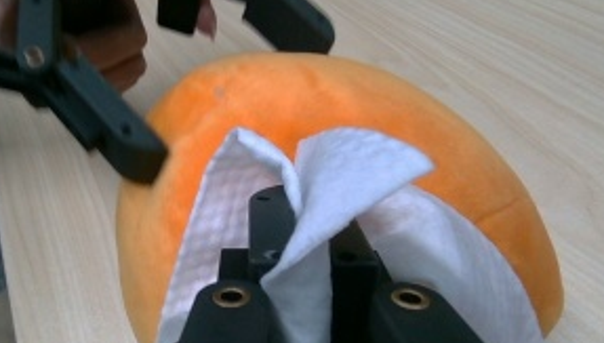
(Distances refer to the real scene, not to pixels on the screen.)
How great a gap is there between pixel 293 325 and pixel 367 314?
0.012m

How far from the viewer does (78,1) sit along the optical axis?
0.574ft

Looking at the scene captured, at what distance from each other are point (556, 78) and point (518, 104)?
29 mm

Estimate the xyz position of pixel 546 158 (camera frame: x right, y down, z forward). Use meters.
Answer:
(0.113, -0.006, 0.229)

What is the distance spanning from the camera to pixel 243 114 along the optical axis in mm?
120

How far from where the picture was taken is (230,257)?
0.085 meters

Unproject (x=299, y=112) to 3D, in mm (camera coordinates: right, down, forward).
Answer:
(-1, -15, 117)

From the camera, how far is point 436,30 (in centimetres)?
31.2

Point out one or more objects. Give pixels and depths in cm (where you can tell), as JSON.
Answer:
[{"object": "wipe", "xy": [348, 175], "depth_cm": 8.8}, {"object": "ball", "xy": [392, 95]}]

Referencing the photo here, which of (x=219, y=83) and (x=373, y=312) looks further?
(x=219, y=83)

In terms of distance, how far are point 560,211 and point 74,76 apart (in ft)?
0.651

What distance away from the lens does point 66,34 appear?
7.13 inches

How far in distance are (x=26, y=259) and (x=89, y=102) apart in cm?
14.7

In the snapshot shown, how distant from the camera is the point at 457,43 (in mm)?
300

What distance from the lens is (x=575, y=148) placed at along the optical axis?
231 millimetres

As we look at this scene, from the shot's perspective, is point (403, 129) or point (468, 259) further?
point (403, 129)

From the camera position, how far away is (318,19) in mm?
168

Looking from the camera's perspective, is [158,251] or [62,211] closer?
[158,251]
